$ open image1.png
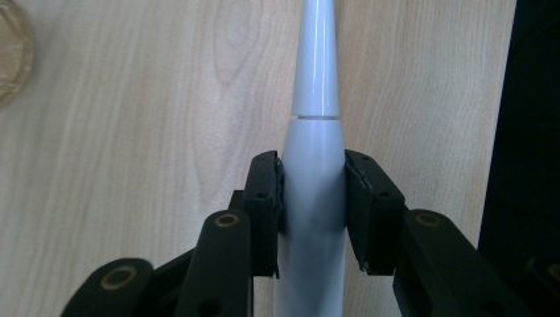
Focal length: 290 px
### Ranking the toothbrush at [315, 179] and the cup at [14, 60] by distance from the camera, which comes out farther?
the cup

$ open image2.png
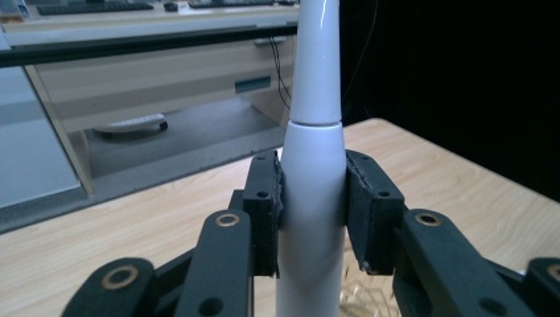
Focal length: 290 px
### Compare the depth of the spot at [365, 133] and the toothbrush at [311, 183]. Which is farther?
the spot at [365, 133]

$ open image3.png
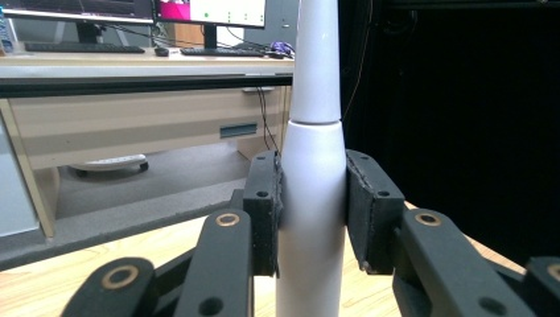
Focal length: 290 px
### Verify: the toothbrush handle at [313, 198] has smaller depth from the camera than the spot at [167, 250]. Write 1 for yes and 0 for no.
1

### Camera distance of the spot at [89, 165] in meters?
1.564 metres

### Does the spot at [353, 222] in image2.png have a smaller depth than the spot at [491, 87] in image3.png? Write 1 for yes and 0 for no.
1

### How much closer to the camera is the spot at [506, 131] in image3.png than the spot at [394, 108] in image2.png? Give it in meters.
0.498 metres

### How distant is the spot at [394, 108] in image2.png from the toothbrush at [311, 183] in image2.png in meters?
1.502 metres

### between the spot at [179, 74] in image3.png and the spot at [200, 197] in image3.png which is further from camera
the spot at [200, 197] in image3.png

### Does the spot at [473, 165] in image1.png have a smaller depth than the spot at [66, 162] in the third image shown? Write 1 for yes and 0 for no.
1

